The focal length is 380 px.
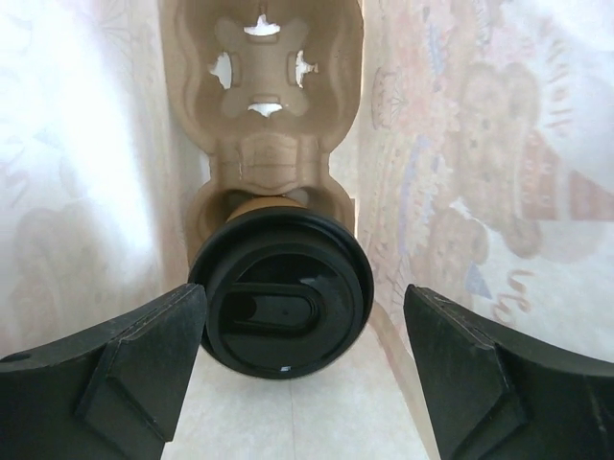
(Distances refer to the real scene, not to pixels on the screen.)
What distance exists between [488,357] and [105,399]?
82 mm

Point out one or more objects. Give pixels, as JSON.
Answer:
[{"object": "takeout coffee", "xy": [280, 305]}, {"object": "pulp carrier", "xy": [264, 96]}]

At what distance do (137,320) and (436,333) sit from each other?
8.7 centimetres

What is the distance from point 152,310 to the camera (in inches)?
4.29

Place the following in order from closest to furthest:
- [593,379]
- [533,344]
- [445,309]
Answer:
[593,379] → [533,344] → [445,309]

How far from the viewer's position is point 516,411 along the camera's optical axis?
7.2 cm

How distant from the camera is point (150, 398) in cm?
9.9

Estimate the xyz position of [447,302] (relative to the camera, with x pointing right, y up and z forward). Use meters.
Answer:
(0.045, -0.023, 0.120)

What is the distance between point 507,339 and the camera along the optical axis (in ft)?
0.287

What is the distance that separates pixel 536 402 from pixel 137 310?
0.325 ft

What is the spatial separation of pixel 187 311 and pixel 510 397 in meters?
0.098

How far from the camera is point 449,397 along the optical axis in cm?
10.5

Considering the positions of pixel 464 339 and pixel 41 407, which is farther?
pixel 464 339

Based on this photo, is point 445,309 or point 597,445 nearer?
point 597,445

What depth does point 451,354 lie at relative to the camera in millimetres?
103

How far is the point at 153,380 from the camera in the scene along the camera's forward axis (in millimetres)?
102

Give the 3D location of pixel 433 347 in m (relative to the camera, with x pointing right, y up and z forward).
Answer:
(0.040, -0.037, 0.118)

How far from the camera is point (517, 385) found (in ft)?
0.233
